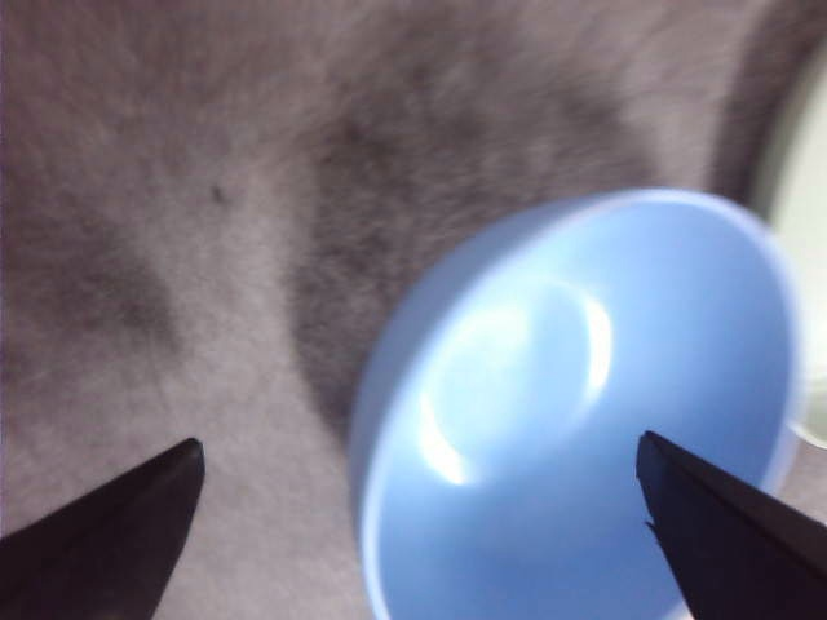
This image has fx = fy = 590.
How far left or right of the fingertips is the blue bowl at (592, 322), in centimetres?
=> right: 5.3 cm
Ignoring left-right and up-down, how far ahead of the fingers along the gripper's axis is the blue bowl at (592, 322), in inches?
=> 2.8 in
